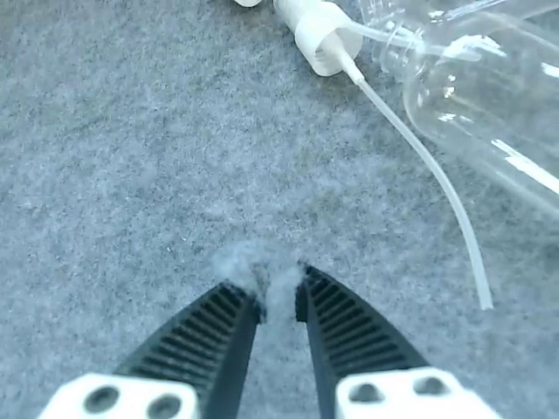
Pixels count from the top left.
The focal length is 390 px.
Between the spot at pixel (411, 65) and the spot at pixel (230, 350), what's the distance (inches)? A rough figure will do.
5 inches.
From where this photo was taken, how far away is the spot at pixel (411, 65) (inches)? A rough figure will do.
6 inches.
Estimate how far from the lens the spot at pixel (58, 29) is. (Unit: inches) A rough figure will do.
9 inches.
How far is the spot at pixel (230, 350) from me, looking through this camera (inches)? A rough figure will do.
4 inches.
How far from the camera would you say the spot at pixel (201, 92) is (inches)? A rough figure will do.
7 inches.
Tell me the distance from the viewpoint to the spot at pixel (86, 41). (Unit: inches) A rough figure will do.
9 inches.
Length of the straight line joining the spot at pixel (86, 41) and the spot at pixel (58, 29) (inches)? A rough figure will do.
1 inch.
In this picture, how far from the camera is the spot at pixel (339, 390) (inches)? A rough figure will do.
3 inches.
